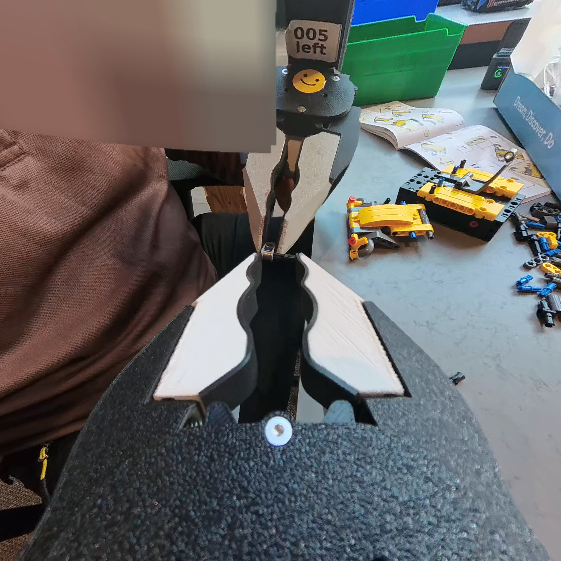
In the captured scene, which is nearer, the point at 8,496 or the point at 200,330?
the point at 200,330

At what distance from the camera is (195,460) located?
0.047 m

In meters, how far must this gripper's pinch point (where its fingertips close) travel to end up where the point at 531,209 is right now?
0.300

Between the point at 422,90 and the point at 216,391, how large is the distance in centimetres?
66.6

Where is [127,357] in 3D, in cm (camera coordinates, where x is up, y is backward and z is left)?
(-7.6, -23.4, 15.2)

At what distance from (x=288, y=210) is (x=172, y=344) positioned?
110 millimetres

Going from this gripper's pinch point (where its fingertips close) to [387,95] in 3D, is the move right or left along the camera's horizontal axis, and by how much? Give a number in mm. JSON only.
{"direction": "right", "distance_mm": 225}

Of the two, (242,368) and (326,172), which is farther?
(326,172)

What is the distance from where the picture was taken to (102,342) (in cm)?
21.3

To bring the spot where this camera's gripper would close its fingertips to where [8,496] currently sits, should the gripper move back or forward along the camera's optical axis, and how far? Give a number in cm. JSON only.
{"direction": "forward", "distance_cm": 57.2}

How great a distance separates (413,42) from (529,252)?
44.5cm

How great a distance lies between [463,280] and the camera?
0.216 meters

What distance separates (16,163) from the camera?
0.549 ft

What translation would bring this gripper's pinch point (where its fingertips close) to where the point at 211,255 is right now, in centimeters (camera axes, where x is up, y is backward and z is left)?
(3.1, -26.7, 12.3)

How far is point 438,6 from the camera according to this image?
0.816 metres

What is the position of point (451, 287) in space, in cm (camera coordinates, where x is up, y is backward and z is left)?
(-0.6, -21.3, -15.4)

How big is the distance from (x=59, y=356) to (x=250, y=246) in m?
0.290

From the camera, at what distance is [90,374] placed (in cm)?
21.2

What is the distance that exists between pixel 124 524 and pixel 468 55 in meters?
0.927

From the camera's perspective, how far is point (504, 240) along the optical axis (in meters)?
0.239

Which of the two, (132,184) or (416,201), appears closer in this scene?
(132,184)

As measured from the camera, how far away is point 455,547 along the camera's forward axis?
0.038 m

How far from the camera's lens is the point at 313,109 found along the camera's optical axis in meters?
0.174

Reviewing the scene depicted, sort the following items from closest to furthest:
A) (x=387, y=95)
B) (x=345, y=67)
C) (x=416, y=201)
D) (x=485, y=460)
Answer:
(x=485, y=460)
(x=416, y=201)
(x=345, y=67)
(x=387, y=95)

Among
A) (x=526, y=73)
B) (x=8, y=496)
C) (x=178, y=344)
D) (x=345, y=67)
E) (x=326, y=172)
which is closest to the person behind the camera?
(x=178, y=344)

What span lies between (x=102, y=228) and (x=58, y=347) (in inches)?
4.14

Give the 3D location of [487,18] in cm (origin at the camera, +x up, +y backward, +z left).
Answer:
(62.8, -56.4, -49.6)
